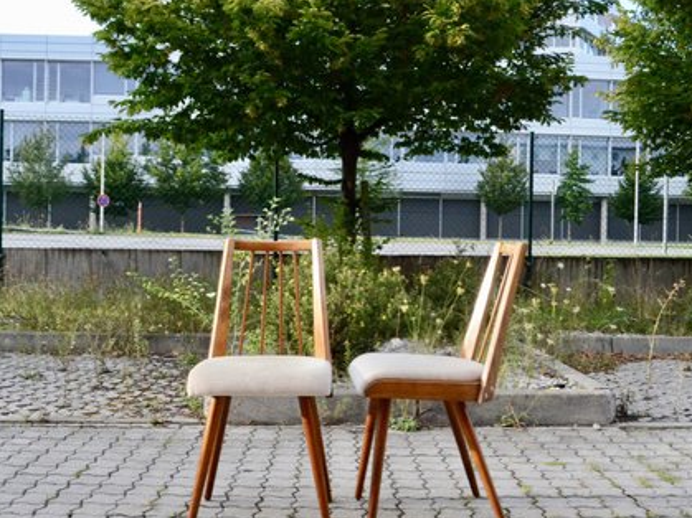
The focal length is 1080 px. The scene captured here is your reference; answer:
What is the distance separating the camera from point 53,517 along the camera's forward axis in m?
4.87

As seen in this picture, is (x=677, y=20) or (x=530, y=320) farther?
(x=677, y=20)

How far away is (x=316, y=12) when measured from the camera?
34.7ft

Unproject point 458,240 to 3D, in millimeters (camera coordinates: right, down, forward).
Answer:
(1443, -244, 13906)

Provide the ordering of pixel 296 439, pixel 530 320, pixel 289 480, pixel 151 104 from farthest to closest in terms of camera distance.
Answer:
pixel 151 104 → pixel 530 320 → pixel 296 439 → pixel 289 480

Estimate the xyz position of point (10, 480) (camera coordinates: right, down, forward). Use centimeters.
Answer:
(-172, 114, 557)

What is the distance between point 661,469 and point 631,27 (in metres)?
8.41

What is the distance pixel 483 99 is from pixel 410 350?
184 inches

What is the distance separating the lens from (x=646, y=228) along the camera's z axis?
43.9 m

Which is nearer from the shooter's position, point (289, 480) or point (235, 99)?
point (289, 480)

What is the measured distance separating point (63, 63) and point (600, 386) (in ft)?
176

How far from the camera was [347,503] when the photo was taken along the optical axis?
5.22 metres

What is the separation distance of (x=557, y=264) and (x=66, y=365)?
246 inches

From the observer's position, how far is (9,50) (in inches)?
2254

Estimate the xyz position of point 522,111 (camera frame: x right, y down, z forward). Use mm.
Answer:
(2077, -1737, 12699)

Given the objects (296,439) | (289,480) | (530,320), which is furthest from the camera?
(530,320)

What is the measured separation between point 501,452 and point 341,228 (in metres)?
5.93

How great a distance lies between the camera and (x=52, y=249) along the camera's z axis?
12.9 meters

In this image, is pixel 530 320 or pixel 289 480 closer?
pixel 289 480

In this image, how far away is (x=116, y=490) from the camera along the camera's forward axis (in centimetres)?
539

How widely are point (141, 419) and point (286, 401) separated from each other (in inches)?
38.2

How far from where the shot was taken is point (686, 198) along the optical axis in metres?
47.7

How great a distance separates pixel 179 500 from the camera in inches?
205
